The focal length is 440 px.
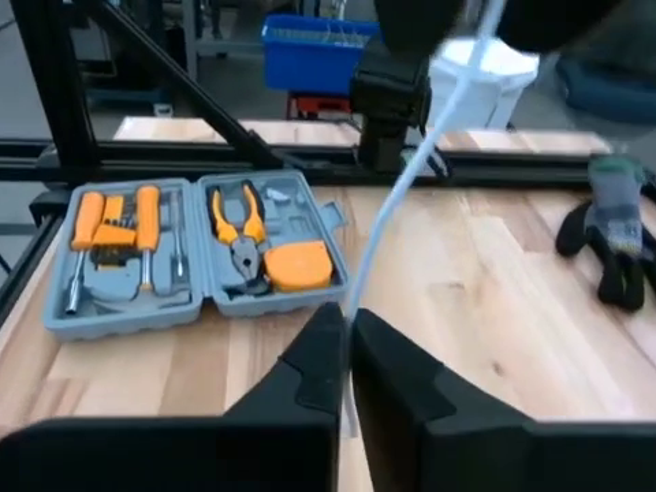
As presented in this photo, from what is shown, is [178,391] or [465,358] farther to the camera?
[465,358]

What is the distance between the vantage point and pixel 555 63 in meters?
1.922

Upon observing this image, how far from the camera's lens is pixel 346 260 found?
442 mm

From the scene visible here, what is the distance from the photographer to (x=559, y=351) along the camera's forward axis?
0.379 metres

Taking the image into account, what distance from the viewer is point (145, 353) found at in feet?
1.095

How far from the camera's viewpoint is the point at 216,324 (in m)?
0.362

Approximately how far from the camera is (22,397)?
294mm

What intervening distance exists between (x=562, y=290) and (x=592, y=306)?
2.9 centimetres

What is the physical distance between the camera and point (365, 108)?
50.5cm

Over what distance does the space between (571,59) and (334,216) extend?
6.513 feet

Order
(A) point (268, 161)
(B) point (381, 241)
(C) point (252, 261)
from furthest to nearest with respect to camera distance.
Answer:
(A) point (268, 161), (B) point (381, 241), (C) point (252, 261)

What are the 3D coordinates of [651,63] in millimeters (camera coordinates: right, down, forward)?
(1341, -759, 1898)

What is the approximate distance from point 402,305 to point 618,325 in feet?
0.646

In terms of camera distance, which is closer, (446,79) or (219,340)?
(219,340)

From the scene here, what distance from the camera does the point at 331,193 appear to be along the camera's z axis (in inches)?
20.86

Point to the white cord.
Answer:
[392, 205]

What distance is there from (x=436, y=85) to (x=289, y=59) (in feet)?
2.019

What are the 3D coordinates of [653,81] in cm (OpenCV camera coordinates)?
(130.8, -66.3, 183.6)
